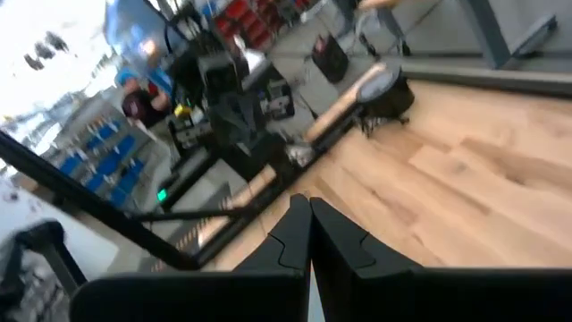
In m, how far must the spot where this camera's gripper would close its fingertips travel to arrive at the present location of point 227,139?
0.315

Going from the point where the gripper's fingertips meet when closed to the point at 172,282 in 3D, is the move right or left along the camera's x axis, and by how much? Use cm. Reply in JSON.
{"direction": "left", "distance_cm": 2.4}

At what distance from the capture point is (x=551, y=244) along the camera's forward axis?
0.301 meters

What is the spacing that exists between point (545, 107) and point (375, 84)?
32.3 cm

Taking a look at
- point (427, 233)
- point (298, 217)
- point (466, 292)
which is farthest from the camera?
point (427, 233)

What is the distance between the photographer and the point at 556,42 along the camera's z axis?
1574 millimetres

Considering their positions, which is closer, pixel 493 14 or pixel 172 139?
pixel 172 139

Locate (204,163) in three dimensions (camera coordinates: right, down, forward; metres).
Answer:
(-0.300, 0.004, 1.086)

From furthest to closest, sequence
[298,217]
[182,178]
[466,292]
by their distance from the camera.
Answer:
[182,178]
[298,217]
[466,292]

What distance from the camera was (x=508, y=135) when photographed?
41.8 cm

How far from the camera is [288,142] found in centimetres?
74.6

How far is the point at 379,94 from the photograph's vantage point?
633 mm

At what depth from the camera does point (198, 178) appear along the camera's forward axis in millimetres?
1092

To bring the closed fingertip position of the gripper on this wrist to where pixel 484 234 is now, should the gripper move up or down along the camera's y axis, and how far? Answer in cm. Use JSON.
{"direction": "down", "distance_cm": 6.9}

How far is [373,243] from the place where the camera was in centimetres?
7.1

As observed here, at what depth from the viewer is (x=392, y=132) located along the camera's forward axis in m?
0.602

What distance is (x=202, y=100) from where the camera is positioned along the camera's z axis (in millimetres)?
423

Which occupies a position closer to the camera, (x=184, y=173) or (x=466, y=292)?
(x=466, y=292)

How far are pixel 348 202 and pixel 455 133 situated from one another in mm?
218

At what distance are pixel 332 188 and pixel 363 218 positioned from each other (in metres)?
0.124

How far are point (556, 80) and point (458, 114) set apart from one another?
5.22 inches

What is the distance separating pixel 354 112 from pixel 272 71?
2.087 feet

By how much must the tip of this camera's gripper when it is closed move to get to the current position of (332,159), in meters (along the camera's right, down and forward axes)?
(0.101, -0.024, 0.578)

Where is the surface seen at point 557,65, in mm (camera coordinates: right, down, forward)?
(1386, -489, 1468)

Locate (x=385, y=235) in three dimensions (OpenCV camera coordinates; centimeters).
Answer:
(15.4, 11.2, 44.4)

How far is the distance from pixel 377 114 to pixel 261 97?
338 millimetres
